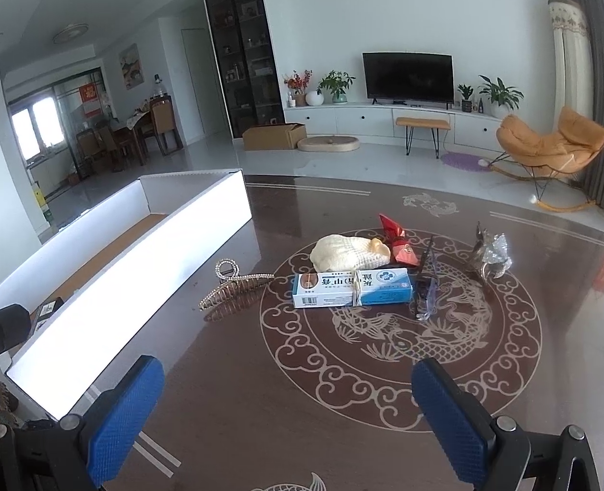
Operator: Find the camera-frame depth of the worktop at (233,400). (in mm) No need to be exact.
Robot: roughly 249 millimetres
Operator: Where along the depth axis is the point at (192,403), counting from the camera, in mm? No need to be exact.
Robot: roughly 248 millimetres
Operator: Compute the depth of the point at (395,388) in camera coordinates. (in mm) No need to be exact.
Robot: roughly 241 millimetres
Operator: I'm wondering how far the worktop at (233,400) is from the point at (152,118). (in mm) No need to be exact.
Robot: roughly 4377 millimetres
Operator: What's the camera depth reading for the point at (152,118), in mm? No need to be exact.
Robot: roughly 3566 millimetres
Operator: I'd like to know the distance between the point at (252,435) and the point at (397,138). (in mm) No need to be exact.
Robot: roughly 2845 millimetres
